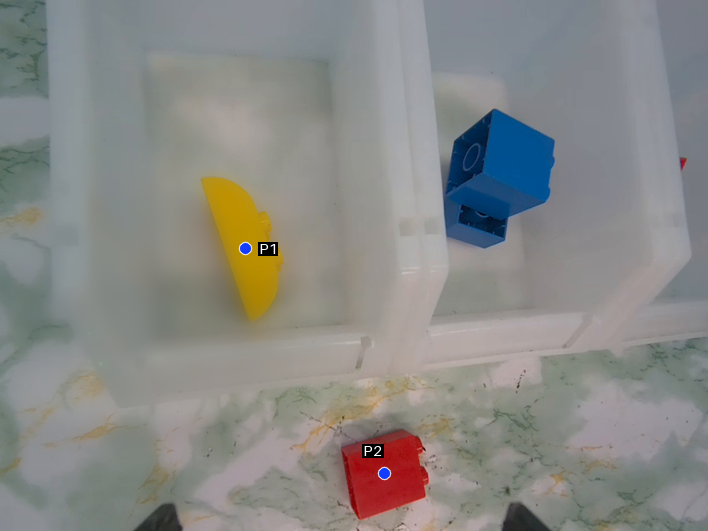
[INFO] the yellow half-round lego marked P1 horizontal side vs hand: left
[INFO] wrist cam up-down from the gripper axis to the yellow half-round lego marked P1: up by 35 mm
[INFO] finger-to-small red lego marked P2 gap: 109 mm
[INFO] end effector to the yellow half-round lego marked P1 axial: 103 mm
